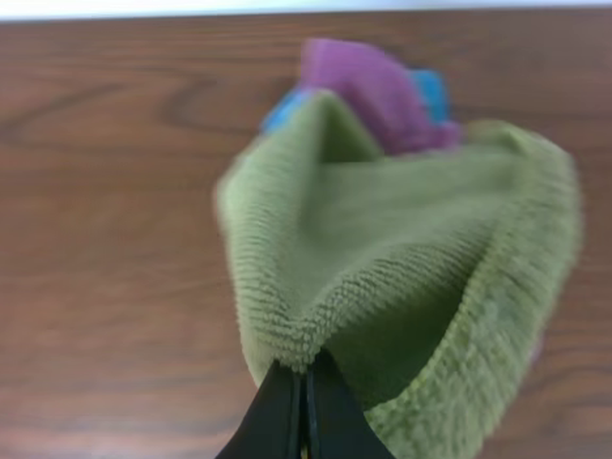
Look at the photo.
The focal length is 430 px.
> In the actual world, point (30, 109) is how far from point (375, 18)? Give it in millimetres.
304
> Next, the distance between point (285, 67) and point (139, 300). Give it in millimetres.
224
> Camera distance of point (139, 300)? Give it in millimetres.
311
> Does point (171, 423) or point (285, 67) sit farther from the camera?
point (285, 67)
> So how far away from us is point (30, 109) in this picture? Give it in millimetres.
342
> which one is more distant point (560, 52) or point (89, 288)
point (560, 52)
